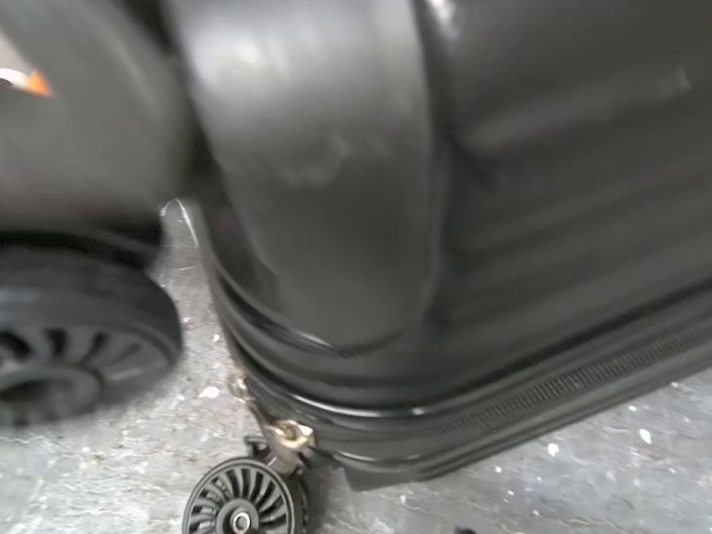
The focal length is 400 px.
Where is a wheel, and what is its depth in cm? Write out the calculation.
Position in the image: (244, 497)
Edge pixels: (184, 520), (305, 520)
Apparent size = 305 - 184 = 121 px
Physical size ≈ 5.5 cm
Depth = focal length * physical size / apparent size = 400 * 5.5 / 121 = 18.2 cm
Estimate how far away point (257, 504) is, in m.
0.177
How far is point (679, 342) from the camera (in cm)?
15.6
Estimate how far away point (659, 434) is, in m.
0.218
